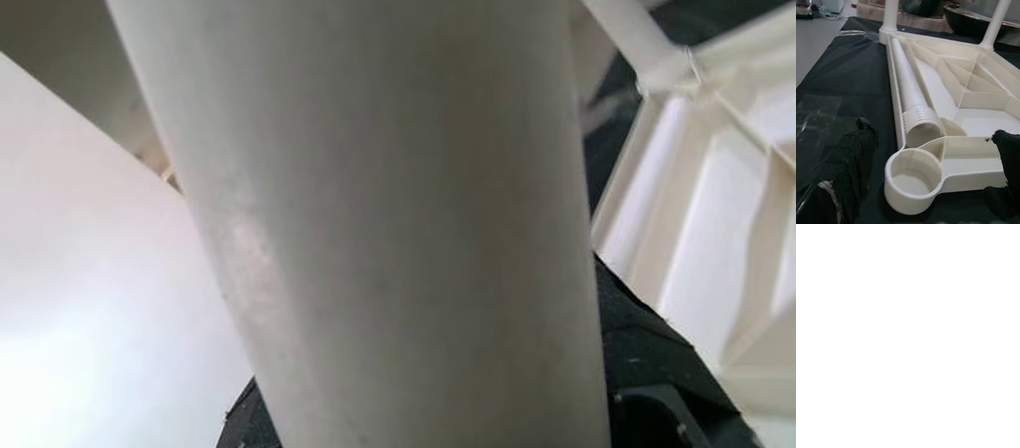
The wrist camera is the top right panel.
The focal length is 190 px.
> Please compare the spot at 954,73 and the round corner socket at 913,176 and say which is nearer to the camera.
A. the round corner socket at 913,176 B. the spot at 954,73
A
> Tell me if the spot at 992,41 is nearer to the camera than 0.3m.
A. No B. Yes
A
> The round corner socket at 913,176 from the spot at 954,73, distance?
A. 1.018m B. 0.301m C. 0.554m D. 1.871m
B
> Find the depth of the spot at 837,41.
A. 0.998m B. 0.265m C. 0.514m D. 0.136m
C
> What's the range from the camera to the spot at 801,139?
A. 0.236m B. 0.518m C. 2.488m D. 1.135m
A
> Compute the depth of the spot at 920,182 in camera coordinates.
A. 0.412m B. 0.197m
B
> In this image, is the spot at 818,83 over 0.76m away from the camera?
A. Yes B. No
B
